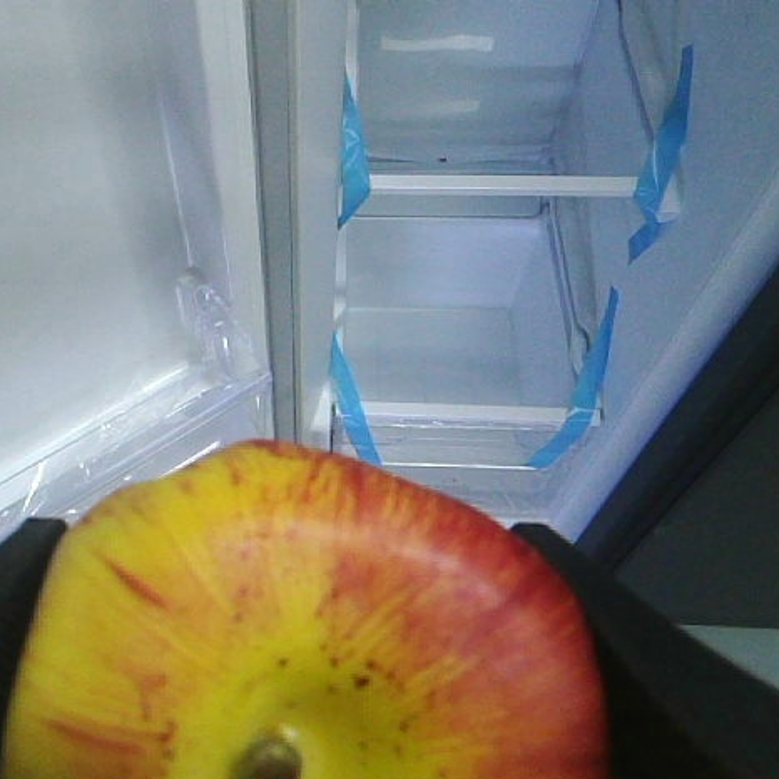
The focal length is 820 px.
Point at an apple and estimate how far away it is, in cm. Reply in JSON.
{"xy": [276, 622], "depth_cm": 8.1}
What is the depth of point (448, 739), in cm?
7.9
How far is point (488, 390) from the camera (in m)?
1.225
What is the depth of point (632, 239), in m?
0.831
